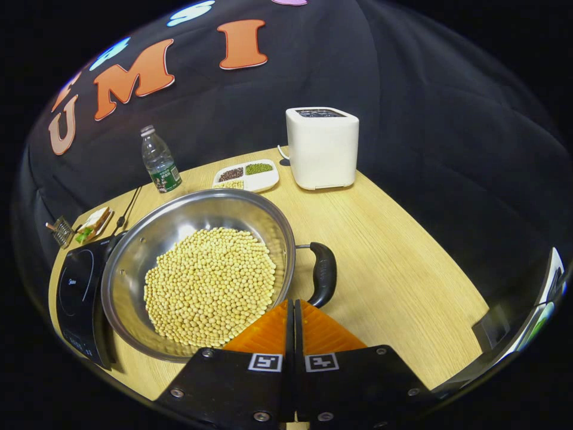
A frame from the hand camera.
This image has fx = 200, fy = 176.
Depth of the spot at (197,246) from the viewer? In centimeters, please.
Depth: 26.2 centimeters.
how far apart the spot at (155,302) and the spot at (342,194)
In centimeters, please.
Close to 37.6 centimeters.
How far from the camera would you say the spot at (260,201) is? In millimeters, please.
It's 255 millimeters away.
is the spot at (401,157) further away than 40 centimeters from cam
yes
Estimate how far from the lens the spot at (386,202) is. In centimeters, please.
About 32.3 centimeters from the camera.
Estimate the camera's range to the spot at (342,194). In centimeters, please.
Somewhere near 35.7 centimeters.
